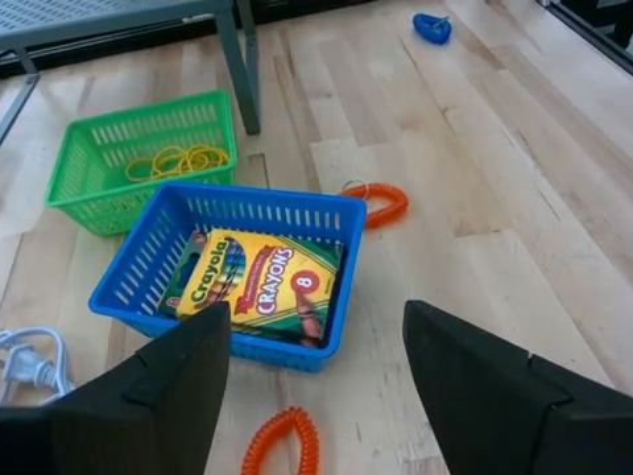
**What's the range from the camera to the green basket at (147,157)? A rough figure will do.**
It's about 16 in away.

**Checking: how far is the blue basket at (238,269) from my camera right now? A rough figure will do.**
Close to 11 in.

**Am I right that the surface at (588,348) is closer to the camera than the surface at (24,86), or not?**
yes

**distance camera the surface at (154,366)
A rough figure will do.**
Depth: 3 in.

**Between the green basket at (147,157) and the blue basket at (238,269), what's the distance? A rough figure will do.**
8 in

